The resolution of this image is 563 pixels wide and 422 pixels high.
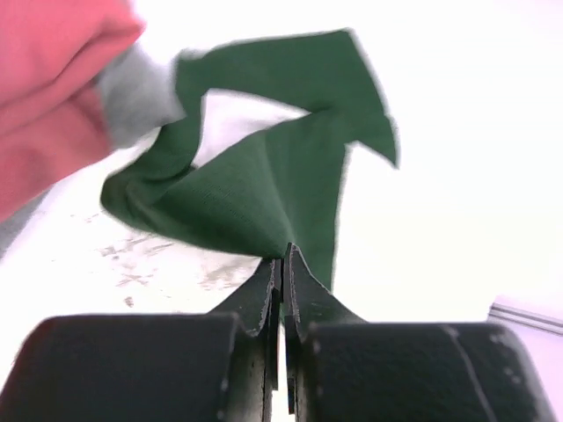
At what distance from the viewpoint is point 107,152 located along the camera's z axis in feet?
0.768

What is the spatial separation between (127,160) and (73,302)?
0.372 feet

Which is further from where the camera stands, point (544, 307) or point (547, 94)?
point (544, 307)

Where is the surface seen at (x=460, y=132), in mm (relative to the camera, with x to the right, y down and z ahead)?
(287, -132, 564)

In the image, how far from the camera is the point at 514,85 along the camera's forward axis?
462 millimetres

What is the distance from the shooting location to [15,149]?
178 millimetres

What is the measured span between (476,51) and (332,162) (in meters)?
0.261

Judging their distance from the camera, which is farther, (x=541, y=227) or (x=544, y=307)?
(x=544, y=307)

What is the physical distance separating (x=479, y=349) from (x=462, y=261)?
780 mm

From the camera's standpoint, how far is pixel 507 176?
1.897 ft

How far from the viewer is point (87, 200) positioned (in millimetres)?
252

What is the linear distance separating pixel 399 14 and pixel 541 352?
2.664 feet

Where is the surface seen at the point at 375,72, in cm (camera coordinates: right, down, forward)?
(12.1, -19.1, 46.7)

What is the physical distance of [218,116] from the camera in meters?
0.319

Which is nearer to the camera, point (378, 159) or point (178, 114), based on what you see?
point (178, 114)

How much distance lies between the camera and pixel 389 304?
540 millimetres

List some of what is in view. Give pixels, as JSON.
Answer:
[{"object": "green sleeve", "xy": [264, 176]}]

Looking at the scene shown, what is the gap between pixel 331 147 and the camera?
0.398 m
